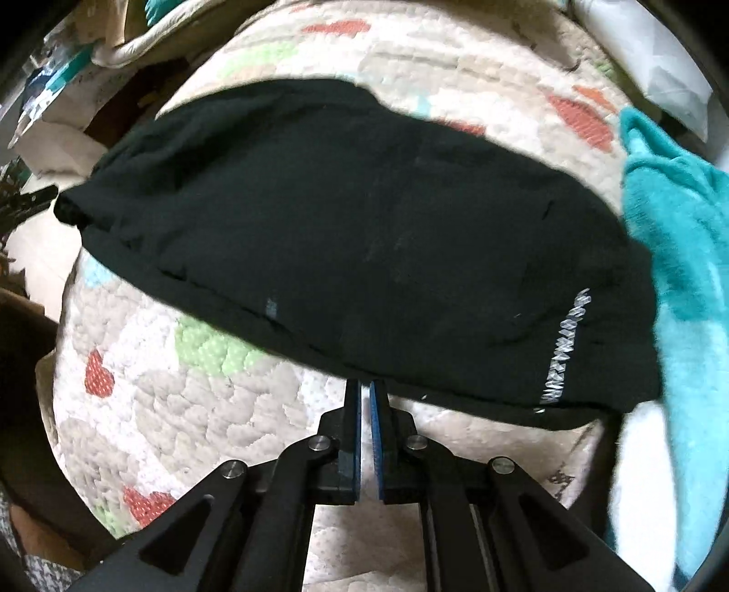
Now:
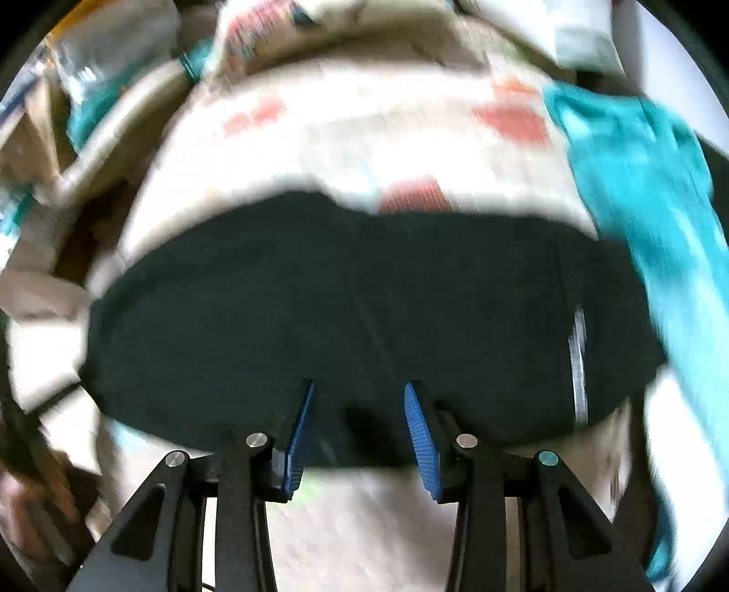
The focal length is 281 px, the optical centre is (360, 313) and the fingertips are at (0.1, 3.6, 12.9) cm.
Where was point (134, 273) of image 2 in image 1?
[167, 119]
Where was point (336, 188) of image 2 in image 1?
[387, 101]
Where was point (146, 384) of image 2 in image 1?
[137, 220]
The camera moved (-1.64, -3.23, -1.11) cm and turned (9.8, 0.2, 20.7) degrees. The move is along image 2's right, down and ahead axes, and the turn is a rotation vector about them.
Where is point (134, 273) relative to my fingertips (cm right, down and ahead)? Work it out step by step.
In image 1: (167, 119)
Lens distortion: too large to triangulate
Depth by eye ≈ 19.7 cm
Right of the camera ≈ -21.1 cm
Down from the camera ≈ -3.7 cm
From the fingertips = (right, down, depth) − fingertips = (-21.1, -3.7, 19.7) − (0.1, 3.6, 12.9) = (-21.2, -7.3, 6.8) cm
Would the fingertips close on that exact spot? no
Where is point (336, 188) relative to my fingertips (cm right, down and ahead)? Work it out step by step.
In image 1: (387, 101)
Lens distortion: too large to triangulate
Depth by eye ≈ 23.7 cm
Right of the camera ≈ -2.2 cm
Down from the camera ≈ -11.4 cm
From the fingertips = (right, down, depth) − fingertips = (-2.2, -11.4, 23.7) − (0.1, 3.6, 12.9) = (-2.3, -15.0, 10.8) cm
Would the fingertips close on that exact spot? no
